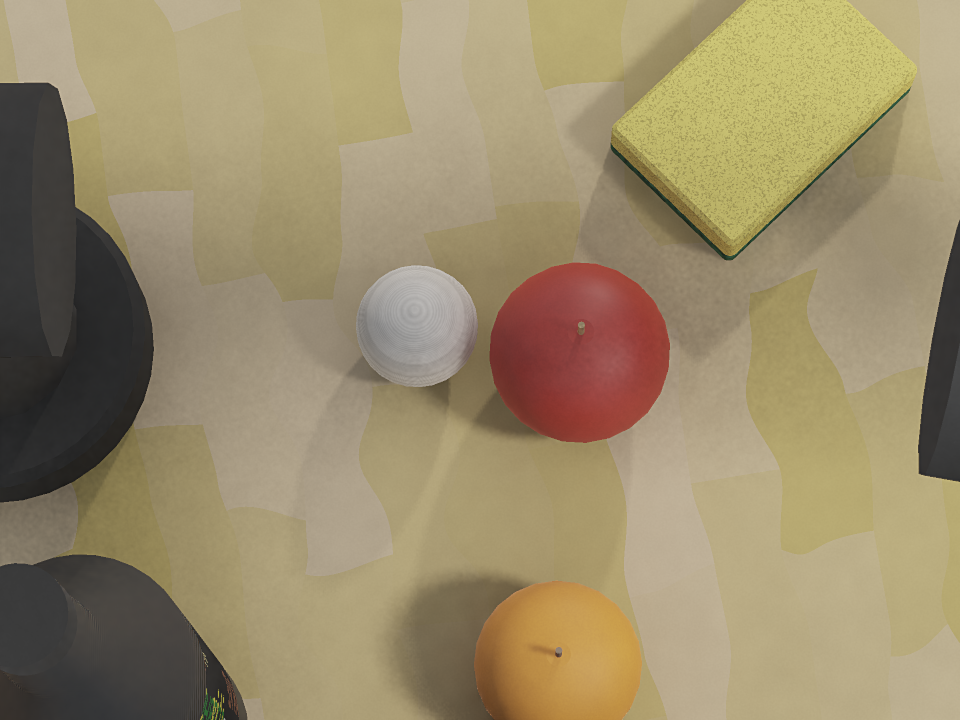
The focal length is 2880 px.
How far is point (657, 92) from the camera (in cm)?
114.6
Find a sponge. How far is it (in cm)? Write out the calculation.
Pixel: (760, 114)
Opposite edges: (664, 201), (860, 13)
Size in the image = √((860 − 664)² + (201 − 13)²) = 272 px
Physical size ≈ 10.9 cm
Depth = focal length × physical size ÷ size in the image = 2880 × 10.9 ÷ 272 = 115.4 cm
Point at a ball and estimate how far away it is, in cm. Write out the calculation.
Pixel: (416, 326)
Opposite edges: (356, 326), (477, 326)
Size in the image = 477 − 356 = 121 px
Physical size ≈ 4.7 cm
Depth = focal length × physical size ÷ size in the image = 2880 × 4.7 ÷ 121 = 111.9 cm
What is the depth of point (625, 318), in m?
1.09
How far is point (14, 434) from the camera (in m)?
1.11
